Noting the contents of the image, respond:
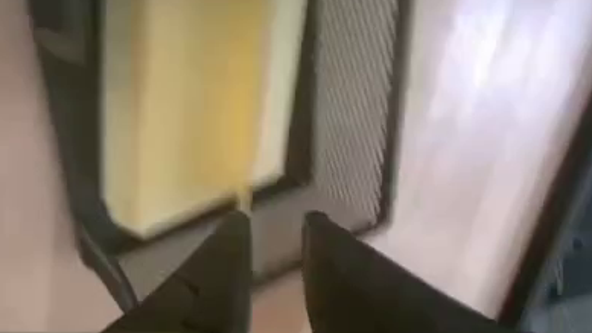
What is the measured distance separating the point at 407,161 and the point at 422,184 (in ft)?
0.078

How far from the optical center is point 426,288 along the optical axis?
0.075 metres

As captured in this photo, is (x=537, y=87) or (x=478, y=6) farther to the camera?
(x=537, y=87)

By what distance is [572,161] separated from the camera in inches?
16.11

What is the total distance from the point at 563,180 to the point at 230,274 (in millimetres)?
401

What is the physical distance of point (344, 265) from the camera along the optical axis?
0.082 metres

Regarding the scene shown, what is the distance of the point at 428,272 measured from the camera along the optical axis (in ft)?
1.086

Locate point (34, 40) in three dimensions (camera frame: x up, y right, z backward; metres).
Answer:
(0.037, -0.075, -0.133)

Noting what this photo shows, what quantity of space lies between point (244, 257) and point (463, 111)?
232mm

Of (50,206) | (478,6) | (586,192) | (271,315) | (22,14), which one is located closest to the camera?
(22,14)

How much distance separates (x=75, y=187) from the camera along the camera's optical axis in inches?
5.89

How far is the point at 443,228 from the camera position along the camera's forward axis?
0.324 meters

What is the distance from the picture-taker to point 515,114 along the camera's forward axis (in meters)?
0.330

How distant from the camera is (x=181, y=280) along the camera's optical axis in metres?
0.072

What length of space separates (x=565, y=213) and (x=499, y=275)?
75 mm

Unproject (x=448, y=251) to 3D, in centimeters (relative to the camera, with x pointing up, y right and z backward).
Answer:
(-5.5, 9.7, -33.7)

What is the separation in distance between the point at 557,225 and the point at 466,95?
20.0 centimetres

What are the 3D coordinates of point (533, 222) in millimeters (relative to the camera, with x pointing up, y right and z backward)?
(-44, 181, -410)

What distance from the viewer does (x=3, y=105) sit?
13.3cm

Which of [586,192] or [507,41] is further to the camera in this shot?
[586,192]

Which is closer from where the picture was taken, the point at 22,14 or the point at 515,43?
the point at 22,14

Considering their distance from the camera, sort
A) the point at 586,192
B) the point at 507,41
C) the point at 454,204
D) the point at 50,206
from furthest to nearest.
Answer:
the point at 586,192, the point at 454,204, the point at 507,41, the point at 50,206
